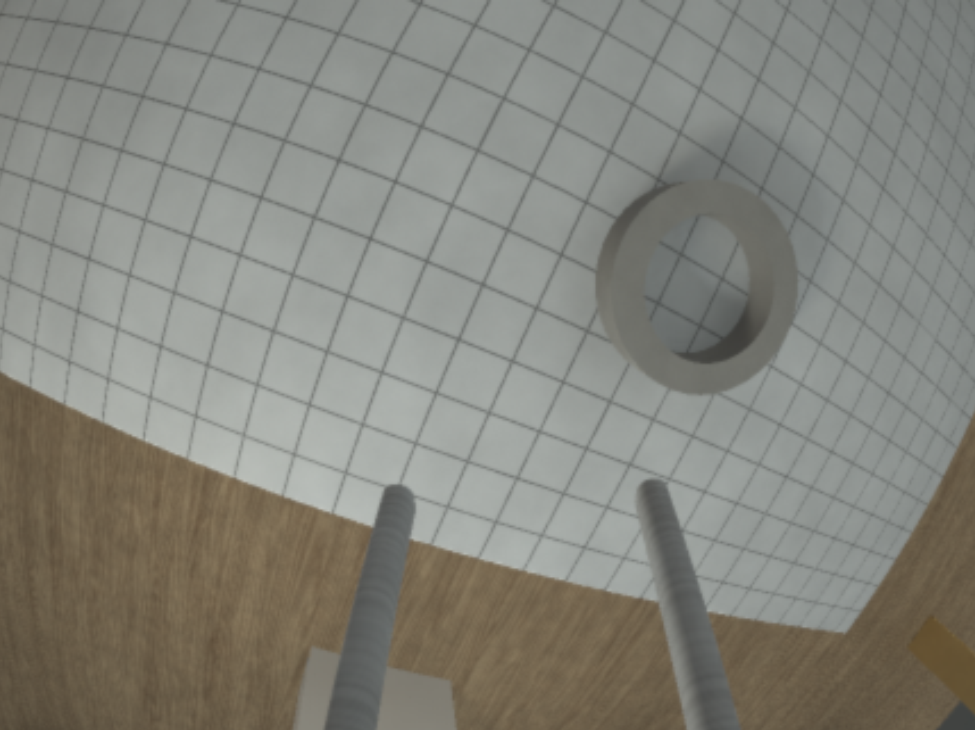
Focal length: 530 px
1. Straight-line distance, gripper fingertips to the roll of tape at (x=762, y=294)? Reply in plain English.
Looks like 19.1 cm.
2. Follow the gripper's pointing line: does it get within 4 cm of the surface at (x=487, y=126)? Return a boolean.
False
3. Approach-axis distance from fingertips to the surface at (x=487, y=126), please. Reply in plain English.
The surface at (x=487, y=126) is 14.6 cm ahead.
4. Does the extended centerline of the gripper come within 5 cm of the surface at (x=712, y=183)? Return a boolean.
False
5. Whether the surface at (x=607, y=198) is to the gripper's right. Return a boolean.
True
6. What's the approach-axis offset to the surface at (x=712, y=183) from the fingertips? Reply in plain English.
Approx. 13.5 cm.
